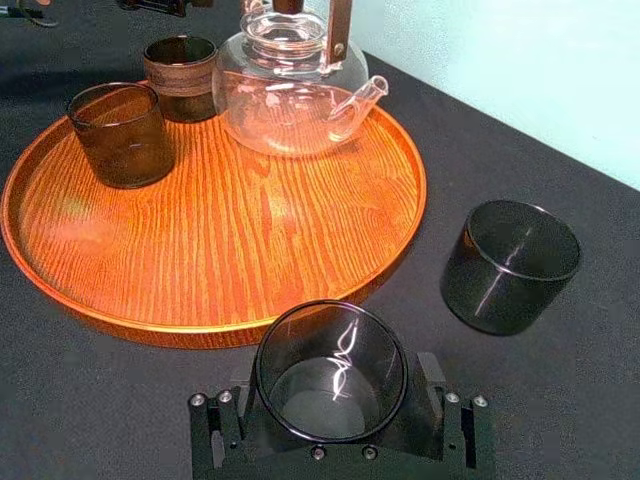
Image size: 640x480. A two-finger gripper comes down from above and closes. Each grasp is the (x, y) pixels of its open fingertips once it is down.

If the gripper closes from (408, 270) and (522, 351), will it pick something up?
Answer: No

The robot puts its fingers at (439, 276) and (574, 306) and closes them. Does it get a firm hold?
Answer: Yes

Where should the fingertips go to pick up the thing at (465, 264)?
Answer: [[441, 235], [573, 306]]

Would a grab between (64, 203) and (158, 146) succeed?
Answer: No

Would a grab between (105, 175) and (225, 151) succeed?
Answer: No

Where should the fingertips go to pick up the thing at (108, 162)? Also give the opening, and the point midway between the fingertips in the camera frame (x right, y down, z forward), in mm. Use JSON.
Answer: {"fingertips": [[65, 149], [178, 125]], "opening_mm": 86, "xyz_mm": [-158, -88, 314]}

